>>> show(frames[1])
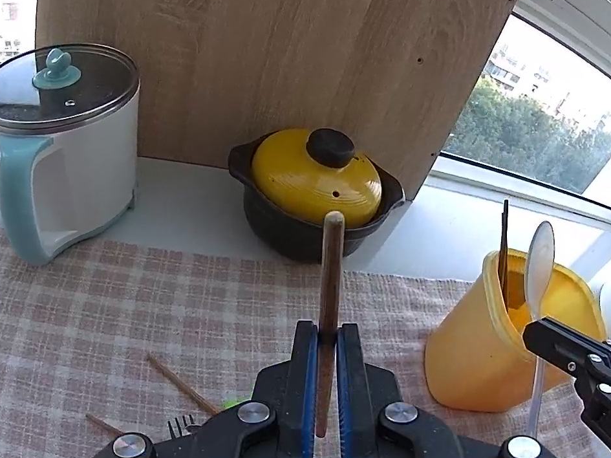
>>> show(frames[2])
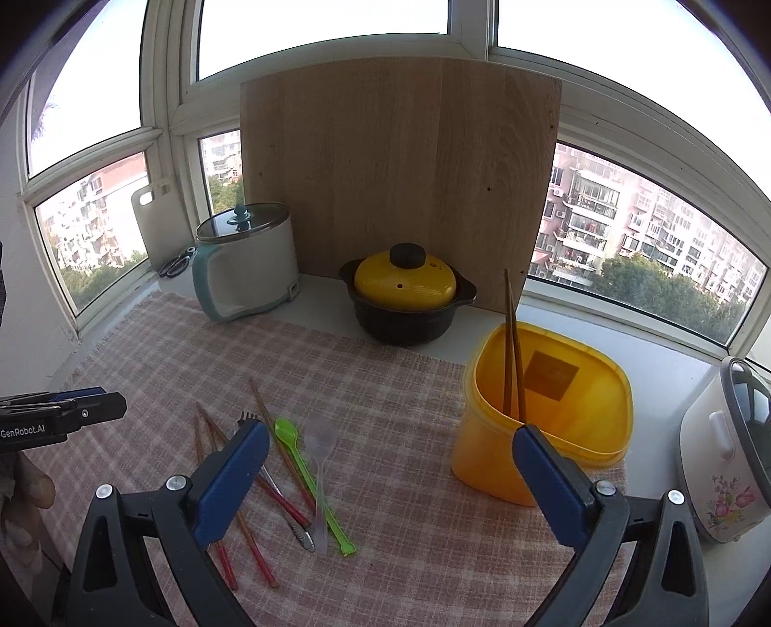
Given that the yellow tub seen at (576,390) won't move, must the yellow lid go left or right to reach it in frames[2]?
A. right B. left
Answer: A
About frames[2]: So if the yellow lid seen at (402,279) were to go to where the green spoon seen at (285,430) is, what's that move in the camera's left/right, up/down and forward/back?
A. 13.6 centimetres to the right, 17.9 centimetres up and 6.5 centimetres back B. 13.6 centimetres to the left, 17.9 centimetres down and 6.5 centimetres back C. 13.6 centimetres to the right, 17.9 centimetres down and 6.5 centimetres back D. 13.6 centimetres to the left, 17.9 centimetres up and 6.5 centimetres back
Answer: B
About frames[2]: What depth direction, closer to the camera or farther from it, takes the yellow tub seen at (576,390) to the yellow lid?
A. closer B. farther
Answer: B
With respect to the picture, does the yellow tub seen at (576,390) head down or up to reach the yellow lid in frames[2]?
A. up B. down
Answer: A
